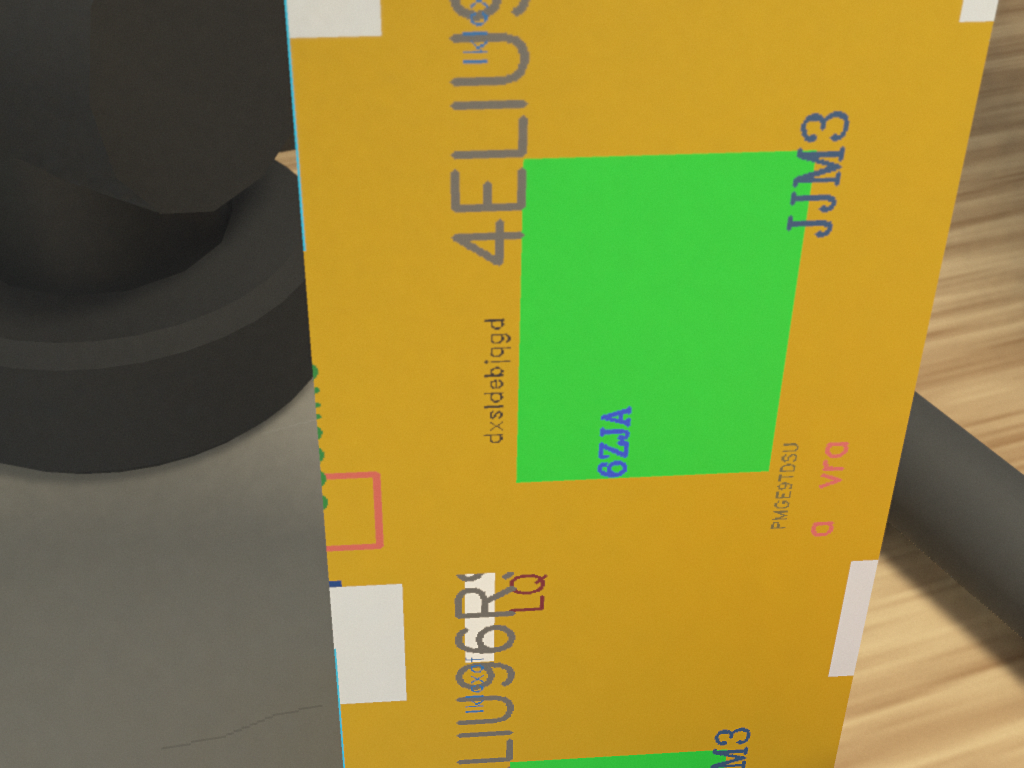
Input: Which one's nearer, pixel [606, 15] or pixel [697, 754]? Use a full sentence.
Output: Comparing pixel [606, 15] with pixel [697, 754], the nearer to the camera is pixel [606, 15].
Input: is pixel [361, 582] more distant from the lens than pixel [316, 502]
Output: no
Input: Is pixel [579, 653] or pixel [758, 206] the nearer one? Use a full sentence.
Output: Of pixel [579, 653] and pixel [758, 206], nearest the camera position is pixel [758, 206].
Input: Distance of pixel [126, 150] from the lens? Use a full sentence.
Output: The depth of pixel [126, 150] is 0.295 metres.
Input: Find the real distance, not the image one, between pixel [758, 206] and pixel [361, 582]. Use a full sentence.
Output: The distance separating pixel [758, 206] and pixel [361, 582] is roughly 0.069 metres.
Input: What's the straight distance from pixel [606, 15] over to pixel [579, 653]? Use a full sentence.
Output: The 3D distance between pixel [606, 15] and pixel [579, 653] comes to 0.090 metres.
